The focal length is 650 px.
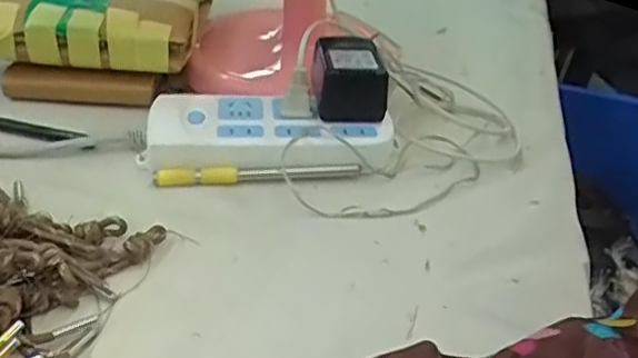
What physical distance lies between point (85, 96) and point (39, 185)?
0.335ft

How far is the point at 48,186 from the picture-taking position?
1.547 feet

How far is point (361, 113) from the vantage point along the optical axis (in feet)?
1.658

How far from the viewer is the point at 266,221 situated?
0.436 meters

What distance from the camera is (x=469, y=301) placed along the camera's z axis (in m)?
0.387

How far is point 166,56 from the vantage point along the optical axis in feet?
1.694

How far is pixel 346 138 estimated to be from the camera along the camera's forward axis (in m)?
0.483

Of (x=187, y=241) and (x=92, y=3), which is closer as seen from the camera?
(x=187, y=241)

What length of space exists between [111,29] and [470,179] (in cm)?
30.3

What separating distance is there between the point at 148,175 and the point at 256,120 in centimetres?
9.0

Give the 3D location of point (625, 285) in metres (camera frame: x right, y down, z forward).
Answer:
(0.534, 0.185, 1.128)

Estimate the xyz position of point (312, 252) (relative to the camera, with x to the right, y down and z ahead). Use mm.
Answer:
(-4, 48, 421)

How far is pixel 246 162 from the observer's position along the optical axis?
0.469 meters

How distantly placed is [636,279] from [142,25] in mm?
999

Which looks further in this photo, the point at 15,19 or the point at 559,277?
the point at 15,19

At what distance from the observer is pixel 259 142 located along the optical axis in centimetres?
47.3

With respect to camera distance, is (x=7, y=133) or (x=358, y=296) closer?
(x=358, y=296)

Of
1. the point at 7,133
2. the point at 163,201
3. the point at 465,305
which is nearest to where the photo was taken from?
the point at 465,305

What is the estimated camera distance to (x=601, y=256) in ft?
3.868

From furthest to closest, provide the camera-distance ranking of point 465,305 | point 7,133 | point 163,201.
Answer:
point 7,133, point 163,201, point 465,305

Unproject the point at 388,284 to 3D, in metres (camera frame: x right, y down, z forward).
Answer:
(0.043, 0.065, 0.401)

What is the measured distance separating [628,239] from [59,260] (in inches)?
41.43

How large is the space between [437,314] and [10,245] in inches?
9.63
